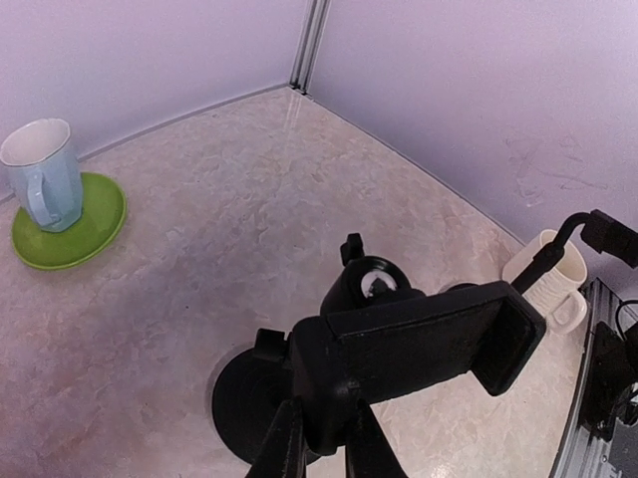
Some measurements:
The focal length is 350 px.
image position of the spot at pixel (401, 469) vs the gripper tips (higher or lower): Lower.
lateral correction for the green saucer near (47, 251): Left: 29.9 centimeters.
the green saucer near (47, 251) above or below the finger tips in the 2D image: Above.
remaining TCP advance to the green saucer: 20.8 centimeters.
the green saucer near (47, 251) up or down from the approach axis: Down.
